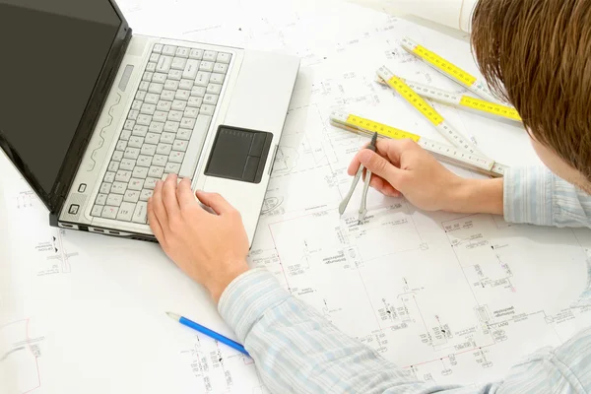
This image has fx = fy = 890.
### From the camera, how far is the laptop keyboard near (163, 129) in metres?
1.22m

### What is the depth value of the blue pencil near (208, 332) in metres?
1.12m

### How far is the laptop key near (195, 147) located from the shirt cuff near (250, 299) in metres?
0.23m

